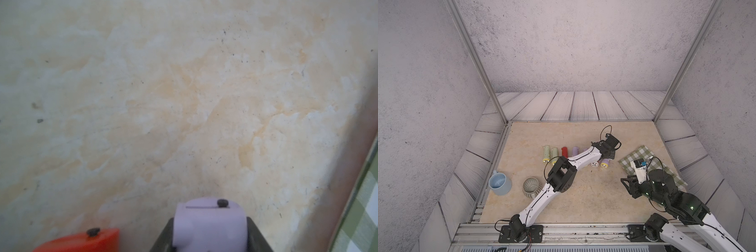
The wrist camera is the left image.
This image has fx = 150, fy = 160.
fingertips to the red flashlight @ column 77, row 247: 0.067 m
